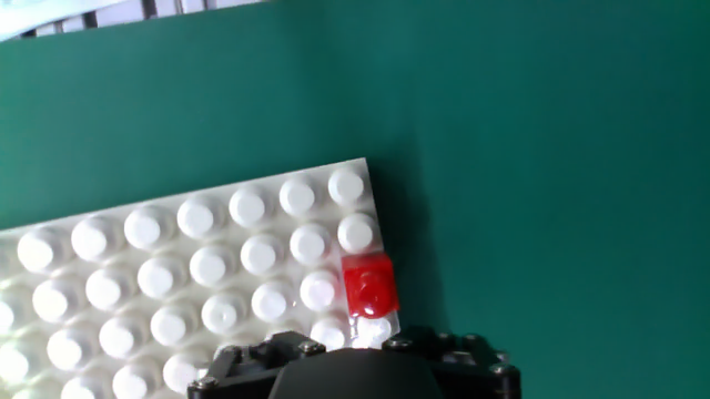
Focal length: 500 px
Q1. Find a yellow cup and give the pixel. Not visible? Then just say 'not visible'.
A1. not visible

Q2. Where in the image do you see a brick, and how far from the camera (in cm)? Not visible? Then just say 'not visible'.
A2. (369, 286), 31 cm

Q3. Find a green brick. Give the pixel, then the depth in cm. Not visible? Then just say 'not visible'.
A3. not visible

